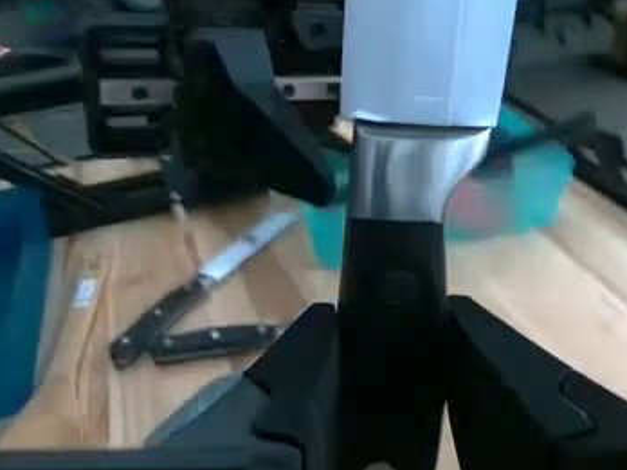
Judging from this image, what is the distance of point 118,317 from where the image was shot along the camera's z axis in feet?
1.68

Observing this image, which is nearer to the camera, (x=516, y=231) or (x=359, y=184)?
(x=359, y=184)

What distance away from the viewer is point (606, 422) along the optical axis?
6.1 cm

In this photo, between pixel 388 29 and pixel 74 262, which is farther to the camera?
pixel 74 262

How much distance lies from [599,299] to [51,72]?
873 mm

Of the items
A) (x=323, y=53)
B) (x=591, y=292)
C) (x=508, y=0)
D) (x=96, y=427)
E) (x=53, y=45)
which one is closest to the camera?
(x=508, y=0)

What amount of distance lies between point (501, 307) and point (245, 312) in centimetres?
21.2

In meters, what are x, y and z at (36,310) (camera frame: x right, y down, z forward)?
(-0.231, 0.063, 0.500)

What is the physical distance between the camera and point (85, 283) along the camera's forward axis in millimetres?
555

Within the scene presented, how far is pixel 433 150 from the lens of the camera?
0.288 feet

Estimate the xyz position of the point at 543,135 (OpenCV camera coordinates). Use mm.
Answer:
(228, -98, 564)

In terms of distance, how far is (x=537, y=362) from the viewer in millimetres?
76

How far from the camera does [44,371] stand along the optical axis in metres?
0.46

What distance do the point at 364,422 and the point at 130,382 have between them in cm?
38.9

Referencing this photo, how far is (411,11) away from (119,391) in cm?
41.7

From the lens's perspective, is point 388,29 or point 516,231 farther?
point 516,231

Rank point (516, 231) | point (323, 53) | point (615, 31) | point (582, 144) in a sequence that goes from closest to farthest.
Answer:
point (323, 53), point (516, 231), point (582, 144), point (615, 31)

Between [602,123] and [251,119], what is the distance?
2.90 m

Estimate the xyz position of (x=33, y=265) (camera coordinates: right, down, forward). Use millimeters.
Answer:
(-244, 26, 519)

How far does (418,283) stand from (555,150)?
0.51 m

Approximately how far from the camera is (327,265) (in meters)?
0.54

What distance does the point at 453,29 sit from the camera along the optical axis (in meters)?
0.08

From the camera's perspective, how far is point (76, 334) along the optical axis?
49.8 cm
